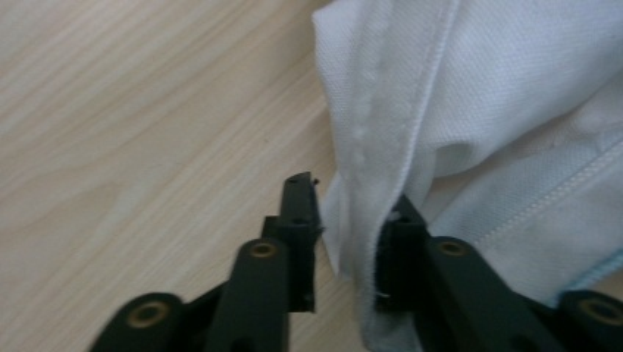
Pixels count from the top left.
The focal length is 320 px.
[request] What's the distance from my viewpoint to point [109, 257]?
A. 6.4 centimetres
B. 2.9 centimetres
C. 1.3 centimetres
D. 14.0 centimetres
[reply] D
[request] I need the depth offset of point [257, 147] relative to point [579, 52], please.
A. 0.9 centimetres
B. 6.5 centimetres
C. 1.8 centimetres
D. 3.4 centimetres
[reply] B
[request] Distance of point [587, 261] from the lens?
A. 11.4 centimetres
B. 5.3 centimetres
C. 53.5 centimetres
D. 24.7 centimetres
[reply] A
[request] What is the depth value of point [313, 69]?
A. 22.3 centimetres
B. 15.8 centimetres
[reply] B
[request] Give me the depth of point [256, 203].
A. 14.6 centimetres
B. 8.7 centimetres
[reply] A
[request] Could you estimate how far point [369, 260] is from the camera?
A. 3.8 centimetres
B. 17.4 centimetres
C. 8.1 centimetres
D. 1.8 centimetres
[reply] C
